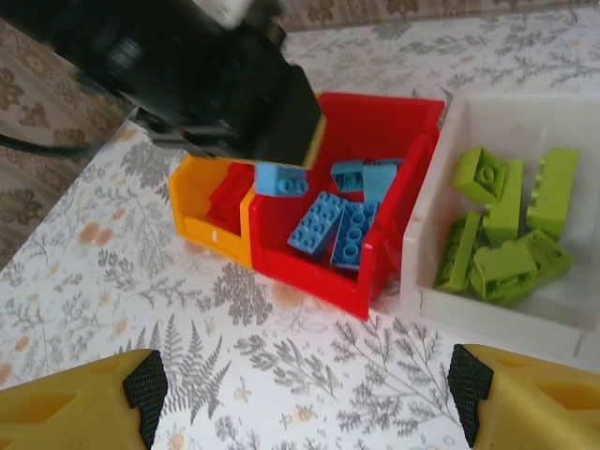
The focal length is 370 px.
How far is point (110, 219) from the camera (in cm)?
53.1
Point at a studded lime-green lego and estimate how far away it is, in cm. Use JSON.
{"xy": [550, 194], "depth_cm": 26.2}
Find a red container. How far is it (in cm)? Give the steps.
Pixel: (371, 128)
Edges: (309, 293), (365, 95)
Apparent span = sqrt((365 - 309)^2 + (293 - 95)^2) = 206 px
Actual span ≈ 18.1 cm
Depth = focal length * actual span / apparent span = 370 * 18.1 / 206 = 32.5 cm
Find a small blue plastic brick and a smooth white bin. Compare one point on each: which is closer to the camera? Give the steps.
Small blue plastic brick: pixel (359, 215), depth ≈ 33.2 cm
Smooth white bin: pixel (517, 124), depth ≈ 28.4 cm
Depths: 28.4 < 33.2
Closer to the camera: smooth white bin
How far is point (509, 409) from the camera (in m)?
0.068
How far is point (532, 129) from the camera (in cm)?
28.2
